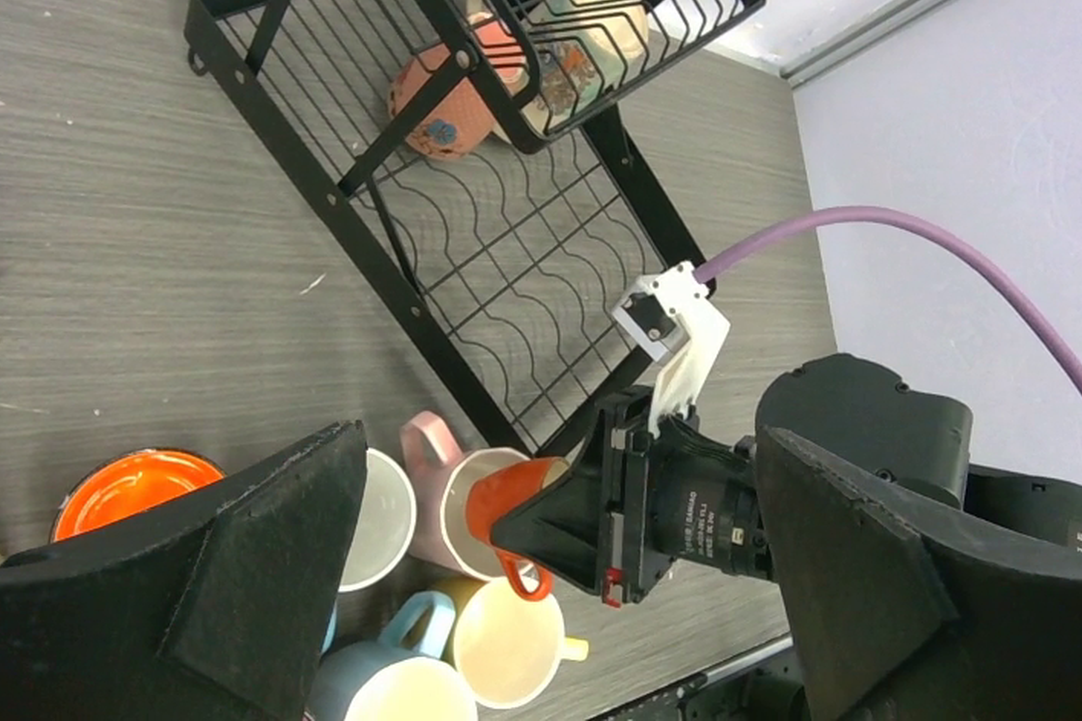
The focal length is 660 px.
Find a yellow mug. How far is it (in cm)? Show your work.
Location: (509, 645)
Edges: (462, 578), (545, 688)
Apparent size = √((545 - 462)² + (688 - 578)²) = 138 px
Physical size ≈ 9.2 cm
Depth = focal length · physical size / apparent size = 660 · 9.2 / 138 = 44.0 cm
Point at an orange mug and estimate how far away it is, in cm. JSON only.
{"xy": [153, 475], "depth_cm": 34.1}
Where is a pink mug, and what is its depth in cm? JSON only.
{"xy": [447, 469], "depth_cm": 41.6}
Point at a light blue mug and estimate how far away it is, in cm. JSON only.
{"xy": [382, 682], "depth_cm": 36.3}
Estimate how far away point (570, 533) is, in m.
0.35
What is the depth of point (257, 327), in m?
0.46
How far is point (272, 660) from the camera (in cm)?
10.2
